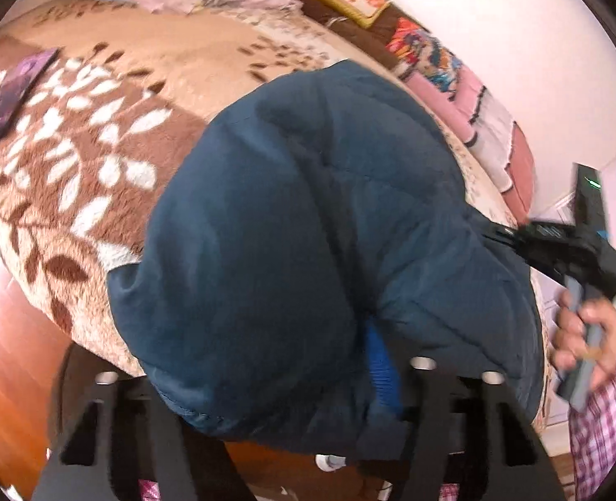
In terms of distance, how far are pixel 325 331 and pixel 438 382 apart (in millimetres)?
44

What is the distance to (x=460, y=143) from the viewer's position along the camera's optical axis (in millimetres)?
798

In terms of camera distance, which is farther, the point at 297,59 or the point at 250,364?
the point at 297,59

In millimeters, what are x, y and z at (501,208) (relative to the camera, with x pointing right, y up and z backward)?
(761, 164, -770)

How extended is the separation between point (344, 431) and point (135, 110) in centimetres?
24.0

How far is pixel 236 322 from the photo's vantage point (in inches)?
2.68

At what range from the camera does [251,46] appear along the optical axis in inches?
10.82

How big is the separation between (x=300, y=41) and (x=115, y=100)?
0.44 m

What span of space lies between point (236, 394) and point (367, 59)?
3.056ft

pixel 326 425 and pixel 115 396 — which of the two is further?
pixel 326 425

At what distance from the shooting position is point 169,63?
0.580 ft

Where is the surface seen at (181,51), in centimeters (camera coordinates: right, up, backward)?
(-14.1, 22.7, -19.4)

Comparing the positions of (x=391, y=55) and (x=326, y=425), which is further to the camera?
(x=391, y=55)

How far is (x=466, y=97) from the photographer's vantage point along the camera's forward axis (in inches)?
34.61

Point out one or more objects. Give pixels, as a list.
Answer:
- dark purple book (9,96)
- dark teal padded jacket (324,237)

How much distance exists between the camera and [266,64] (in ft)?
0.88

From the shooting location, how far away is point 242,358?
6.7 centimetres

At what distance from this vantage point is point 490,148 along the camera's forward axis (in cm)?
90.4
